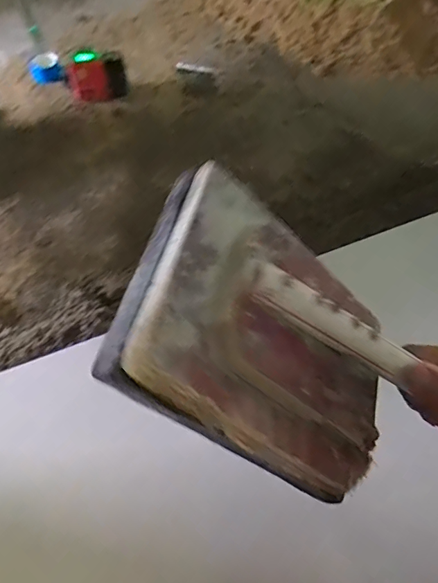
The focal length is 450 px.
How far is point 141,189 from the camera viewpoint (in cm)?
108.0

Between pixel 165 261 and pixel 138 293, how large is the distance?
2.4 centimetres

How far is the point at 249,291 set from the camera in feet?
0.885

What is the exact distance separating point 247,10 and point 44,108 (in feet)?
2.193

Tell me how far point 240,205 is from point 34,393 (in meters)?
0.505

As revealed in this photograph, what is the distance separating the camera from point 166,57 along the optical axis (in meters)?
1.206

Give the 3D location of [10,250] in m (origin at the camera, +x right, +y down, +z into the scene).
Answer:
(-0.414, -0.080, 0.894)

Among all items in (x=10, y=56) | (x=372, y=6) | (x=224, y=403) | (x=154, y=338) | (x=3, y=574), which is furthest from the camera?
(x=10, y=56)

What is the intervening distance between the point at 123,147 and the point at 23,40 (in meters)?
0.566

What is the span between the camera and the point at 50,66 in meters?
1.155

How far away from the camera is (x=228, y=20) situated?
1295 mm

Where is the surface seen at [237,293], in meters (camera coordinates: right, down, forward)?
(0.011, 0.001, 0.267)

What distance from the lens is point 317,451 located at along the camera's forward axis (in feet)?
1.000

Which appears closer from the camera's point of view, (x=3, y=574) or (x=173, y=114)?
(x=3, y=574)

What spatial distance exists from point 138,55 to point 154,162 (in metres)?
0.565

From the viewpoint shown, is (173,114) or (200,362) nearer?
(200,362)

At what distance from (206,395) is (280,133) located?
1031mm

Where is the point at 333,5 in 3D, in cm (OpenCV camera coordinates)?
(31.3, -77.9, 122.9)

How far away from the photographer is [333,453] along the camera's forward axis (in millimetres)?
315

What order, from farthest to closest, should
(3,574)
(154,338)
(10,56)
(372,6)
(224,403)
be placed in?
(10,56) → (372,6) → (3,574) → (224,403) → (154,338)

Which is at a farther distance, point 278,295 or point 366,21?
point 366,21

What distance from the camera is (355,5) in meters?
1.160

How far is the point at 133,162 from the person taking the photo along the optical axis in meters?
1.067
